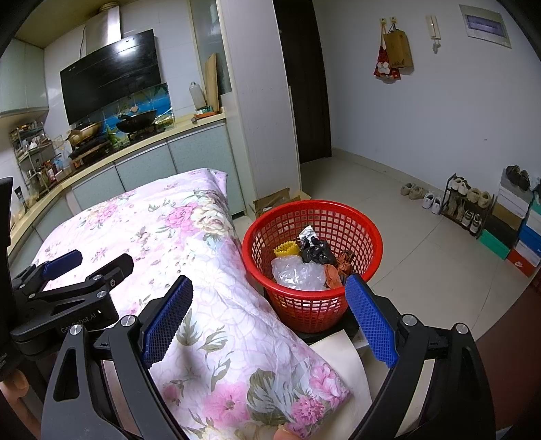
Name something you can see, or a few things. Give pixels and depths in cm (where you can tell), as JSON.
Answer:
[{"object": "black bag", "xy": [317, 252], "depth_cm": 34.7}, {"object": "pink floral cloth", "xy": [162, 237], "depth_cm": 33.0}, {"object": "red plastic basket", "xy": [292, 309], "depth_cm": 26.4}, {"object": "shoe rack", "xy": [466, 202]}, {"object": "cardboard box", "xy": [274, 201]}]

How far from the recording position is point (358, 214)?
1.079 ft

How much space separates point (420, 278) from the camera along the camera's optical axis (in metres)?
0.877

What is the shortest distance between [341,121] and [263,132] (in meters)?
1.482

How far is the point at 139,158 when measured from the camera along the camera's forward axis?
1.044m

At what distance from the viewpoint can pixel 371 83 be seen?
4.949 ft

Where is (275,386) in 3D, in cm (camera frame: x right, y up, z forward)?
(0.5, -13.9, 13.6)

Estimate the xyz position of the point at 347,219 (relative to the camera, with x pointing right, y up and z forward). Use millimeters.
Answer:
(135, 1, 354)

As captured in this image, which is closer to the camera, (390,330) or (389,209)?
(390,330)

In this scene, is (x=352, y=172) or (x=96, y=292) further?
(x=352, y=172)

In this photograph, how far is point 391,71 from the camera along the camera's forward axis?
1.204m

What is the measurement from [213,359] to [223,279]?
0.096 meters

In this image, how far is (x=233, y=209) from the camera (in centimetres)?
154.0

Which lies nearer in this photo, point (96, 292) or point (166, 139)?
point (96, 292)

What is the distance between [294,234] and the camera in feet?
1.322

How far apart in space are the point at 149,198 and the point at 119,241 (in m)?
0.158

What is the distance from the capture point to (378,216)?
1359 millimetres

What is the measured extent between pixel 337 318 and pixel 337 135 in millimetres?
2386
